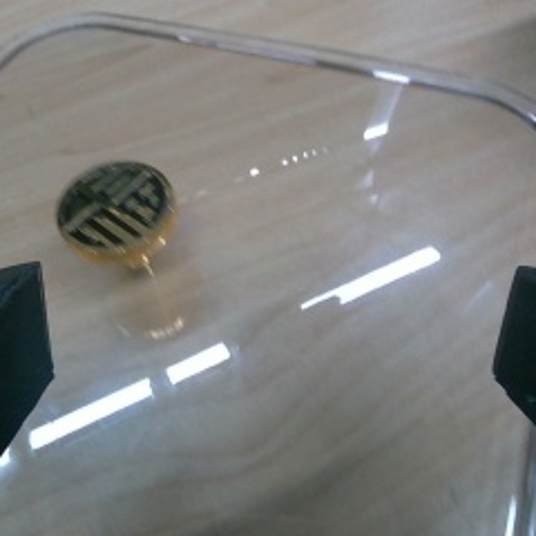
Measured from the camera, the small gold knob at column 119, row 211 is 13.1 cm away.
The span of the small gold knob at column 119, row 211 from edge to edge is 3.2 cm.
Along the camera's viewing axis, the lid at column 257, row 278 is 15.6 cm out.
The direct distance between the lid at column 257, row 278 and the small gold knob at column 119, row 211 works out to 5.0 cm.
